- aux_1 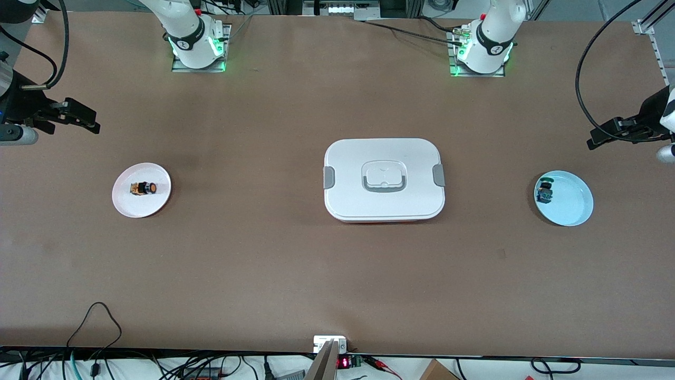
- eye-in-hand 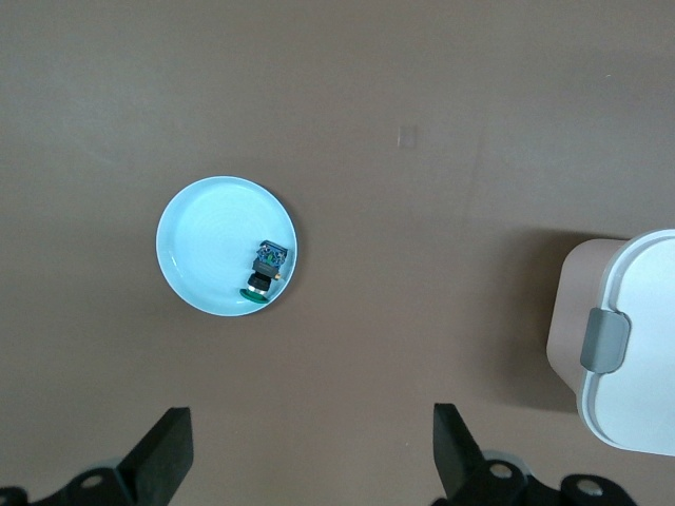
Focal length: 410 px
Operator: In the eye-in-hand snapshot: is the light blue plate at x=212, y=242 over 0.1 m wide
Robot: Yes.
